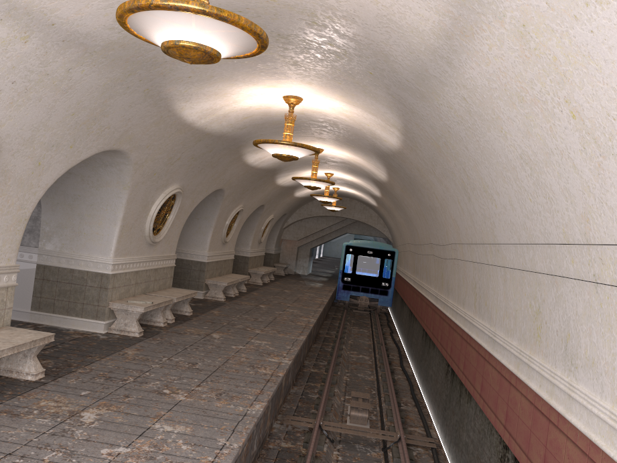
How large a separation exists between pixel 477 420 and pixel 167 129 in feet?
19.2

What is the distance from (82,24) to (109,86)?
1412 mm

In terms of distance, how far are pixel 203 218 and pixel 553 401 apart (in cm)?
1210

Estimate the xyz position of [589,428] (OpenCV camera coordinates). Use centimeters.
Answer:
(178, 124, 377)

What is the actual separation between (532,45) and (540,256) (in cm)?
211

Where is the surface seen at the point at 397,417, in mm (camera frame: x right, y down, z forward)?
(1482, 3100, 9905)

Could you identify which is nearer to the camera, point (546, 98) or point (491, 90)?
point (546, 98)

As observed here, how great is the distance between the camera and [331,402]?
35.5ft

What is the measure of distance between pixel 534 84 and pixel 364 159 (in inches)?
371

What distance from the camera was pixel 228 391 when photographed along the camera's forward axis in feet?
23.7

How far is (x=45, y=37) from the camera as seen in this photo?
16.8 feet

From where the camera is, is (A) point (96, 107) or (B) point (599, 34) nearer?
(B) point (599, 34)

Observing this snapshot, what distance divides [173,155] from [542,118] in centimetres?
731

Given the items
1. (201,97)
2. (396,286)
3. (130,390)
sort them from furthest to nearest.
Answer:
(396,286)
(201,97)
(130,390)

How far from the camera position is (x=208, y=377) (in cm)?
776

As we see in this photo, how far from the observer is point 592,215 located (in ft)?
11.6

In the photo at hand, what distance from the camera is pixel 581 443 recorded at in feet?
12.8

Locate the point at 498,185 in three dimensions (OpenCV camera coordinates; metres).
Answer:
(1.73, -0.42, 5.43)

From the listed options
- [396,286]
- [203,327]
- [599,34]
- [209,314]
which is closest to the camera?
[599,34]

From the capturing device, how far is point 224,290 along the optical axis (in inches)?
669

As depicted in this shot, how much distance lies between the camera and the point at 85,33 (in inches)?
211

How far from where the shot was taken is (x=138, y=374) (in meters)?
7.45

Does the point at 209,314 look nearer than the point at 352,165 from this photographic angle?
Yes
